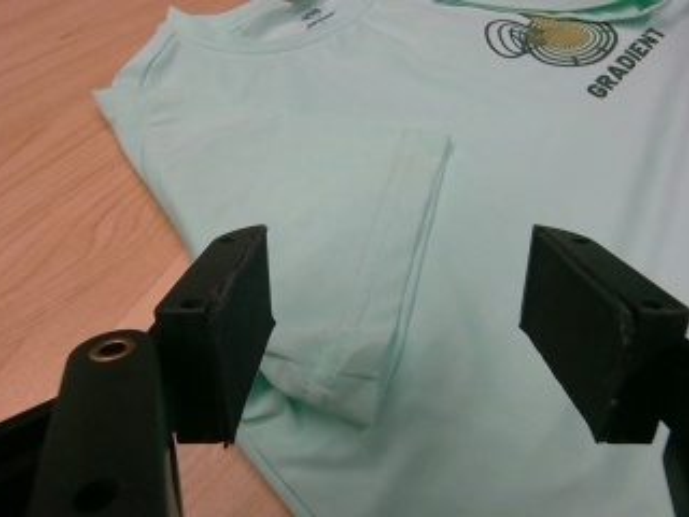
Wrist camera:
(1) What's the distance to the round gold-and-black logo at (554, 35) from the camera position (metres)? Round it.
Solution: 0.24 m.
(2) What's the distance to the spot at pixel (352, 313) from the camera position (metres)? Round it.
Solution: 0.16 m.
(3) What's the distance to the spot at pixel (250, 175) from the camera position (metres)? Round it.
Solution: 0.20 m.
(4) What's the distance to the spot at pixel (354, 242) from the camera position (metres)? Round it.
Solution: 0.18 m.
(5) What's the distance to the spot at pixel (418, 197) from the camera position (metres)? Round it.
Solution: 0.18 m.
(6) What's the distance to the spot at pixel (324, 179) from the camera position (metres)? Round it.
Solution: 0.19 m.
